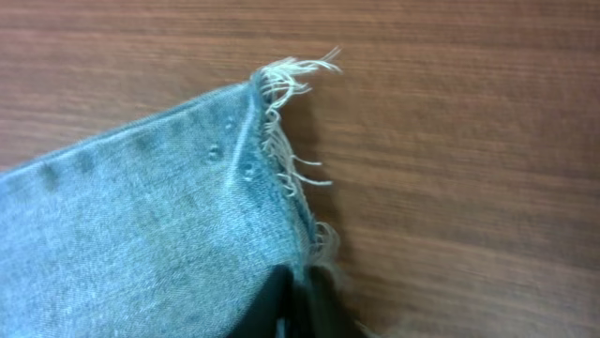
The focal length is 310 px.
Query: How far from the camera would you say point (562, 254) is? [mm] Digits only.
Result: 93
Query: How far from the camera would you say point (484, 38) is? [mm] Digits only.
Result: 109
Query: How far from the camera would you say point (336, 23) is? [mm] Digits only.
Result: 119
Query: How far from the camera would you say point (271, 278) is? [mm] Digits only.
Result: 80
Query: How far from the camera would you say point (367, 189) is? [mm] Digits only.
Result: 105
